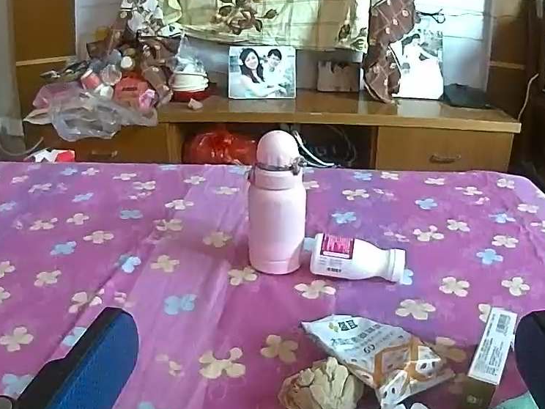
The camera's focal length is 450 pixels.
Prompt: If y grows downward from the top of the photo, does the pink flask seen at x=277, y=181 have a smaller y than the white bottle seen at x=338, y=257? Format: JSON
Response: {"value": "yes"}

Prompt: If the photo were read like a map with north at the top, which of the pink flask seen at x=277, y=181 or the white bottle seen at x=338, y=257 would be further south? Format: JSON
Response: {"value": "the white bottle"}

